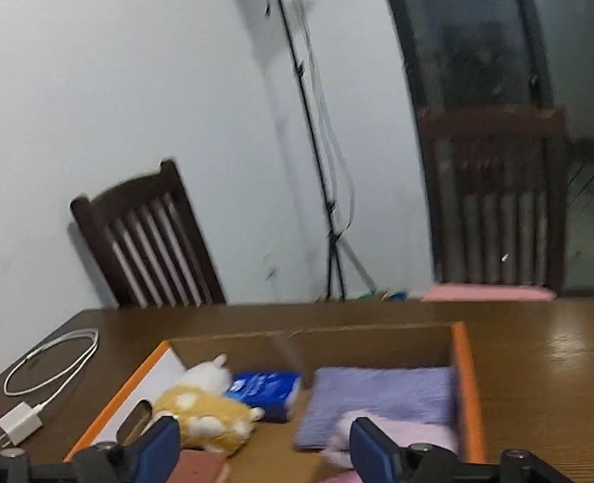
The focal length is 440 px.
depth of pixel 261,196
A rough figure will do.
1.76 m

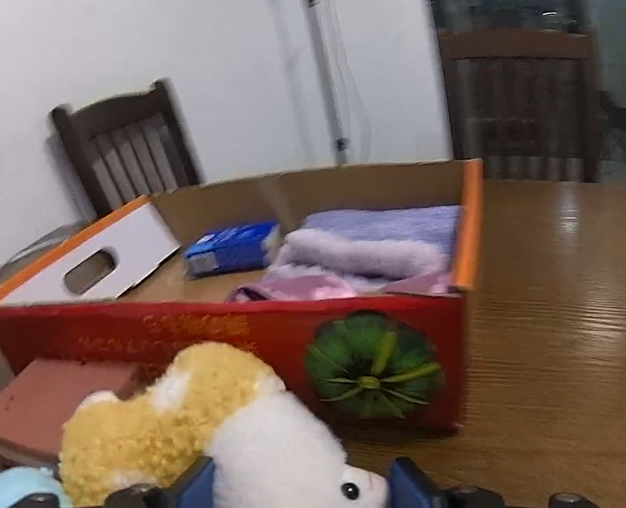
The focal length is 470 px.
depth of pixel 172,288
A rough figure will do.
0.40 m

